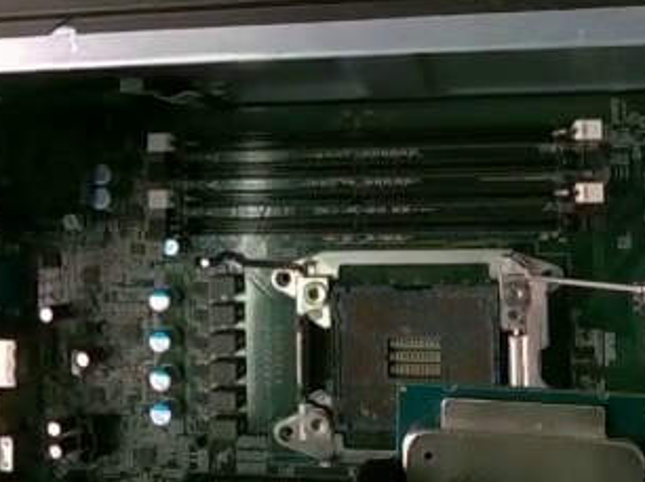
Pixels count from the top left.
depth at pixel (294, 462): 31.1 centimetres
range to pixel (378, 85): 27.3 centimetres
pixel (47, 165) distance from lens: 32.0 centimetres
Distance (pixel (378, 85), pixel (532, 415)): 14.9 centimetres
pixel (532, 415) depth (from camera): 15.0 centimetres
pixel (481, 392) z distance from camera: 16.0 centimetres
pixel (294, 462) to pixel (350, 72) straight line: 14.5 centimetres
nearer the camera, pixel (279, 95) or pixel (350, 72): pixel (350, 72)
